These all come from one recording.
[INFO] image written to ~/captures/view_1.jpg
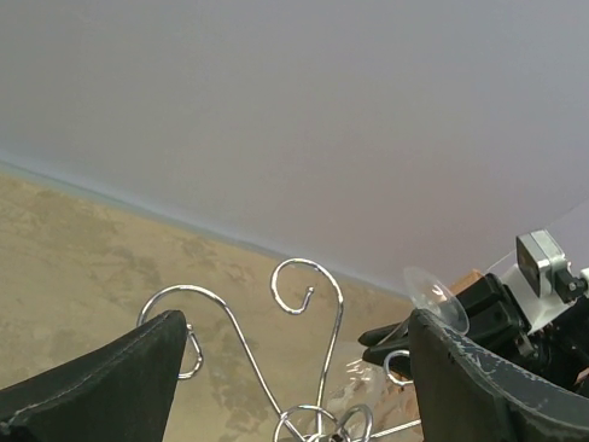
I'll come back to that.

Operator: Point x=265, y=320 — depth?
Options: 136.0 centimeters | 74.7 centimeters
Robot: 74.7 centimeters
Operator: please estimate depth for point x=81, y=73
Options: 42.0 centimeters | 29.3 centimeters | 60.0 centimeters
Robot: 60.0 centimeters
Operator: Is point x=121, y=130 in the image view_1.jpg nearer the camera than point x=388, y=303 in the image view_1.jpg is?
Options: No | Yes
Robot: Yes
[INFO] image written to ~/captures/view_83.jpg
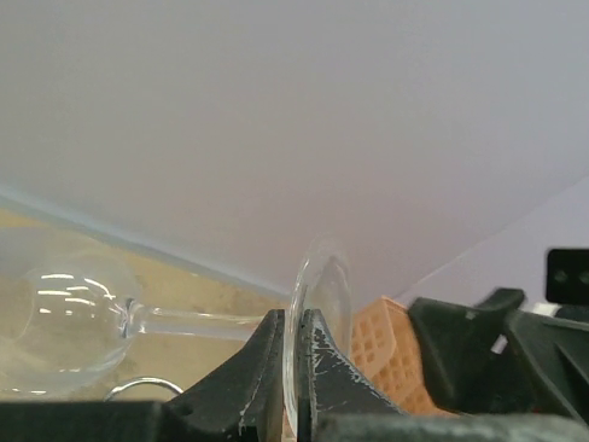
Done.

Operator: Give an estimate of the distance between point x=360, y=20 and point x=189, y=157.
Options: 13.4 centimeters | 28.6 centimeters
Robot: 28.6 centimeters
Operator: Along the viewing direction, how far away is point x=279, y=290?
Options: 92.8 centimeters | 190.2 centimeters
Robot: 92.8 centimeters
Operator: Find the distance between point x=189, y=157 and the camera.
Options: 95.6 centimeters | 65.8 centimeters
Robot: 65.8 centimeters
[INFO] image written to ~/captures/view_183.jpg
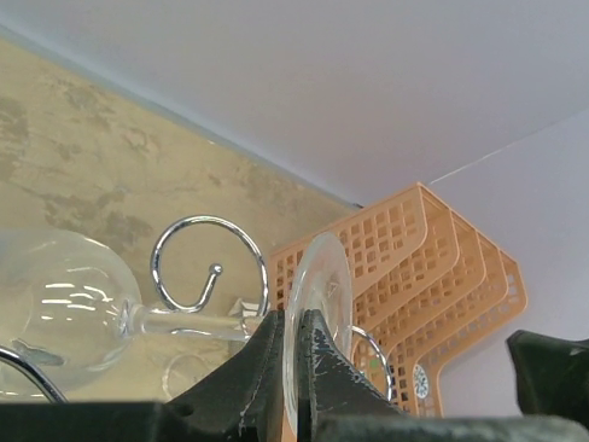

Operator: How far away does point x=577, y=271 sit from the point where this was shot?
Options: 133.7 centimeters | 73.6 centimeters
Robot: 73.6 centimeters
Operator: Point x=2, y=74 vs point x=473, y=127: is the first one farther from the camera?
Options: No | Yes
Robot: No
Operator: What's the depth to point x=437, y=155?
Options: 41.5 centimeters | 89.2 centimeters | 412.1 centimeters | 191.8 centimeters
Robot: 89.2 centimeters
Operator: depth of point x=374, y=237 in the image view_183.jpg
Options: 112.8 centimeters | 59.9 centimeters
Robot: 59.9 centimeters
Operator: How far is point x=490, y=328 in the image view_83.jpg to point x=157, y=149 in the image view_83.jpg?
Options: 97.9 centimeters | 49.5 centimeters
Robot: 49.5 centimeters
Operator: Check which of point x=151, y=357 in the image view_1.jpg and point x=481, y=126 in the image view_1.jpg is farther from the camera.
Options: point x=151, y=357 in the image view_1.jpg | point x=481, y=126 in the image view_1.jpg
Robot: point x=481, y=126 in the image view_1.jpg
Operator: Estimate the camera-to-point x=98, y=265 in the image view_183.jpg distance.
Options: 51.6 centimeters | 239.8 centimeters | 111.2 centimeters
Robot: 51.6 centimeters
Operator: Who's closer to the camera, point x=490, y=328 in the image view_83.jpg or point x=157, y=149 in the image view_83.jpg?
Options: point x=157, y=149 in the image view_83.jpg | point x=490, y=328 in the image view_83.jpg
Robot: point x=490, y=328 in the image view_83.jpg
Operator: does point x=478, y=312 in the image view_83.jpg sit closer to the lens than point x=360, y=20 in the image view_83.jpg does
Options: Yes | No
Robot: Yes
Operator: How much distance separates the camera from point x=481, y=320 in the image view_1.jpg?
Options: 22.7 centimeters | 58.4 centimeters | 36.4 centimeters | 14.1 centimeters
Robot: 36.4 centimeters
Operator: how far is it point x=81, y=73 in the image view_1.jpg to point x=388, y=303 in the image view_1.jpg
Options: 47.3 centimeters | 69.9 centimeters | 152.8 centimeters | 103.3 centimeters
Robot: 69.9 centimeters
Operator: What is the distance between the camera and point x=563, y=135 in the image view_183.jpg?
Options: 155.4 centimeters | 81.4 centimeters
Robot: 81.4 centimeters
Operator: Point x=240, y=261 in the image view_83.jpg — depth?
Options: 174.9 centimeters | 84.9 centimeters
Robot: 84.9 centimeters
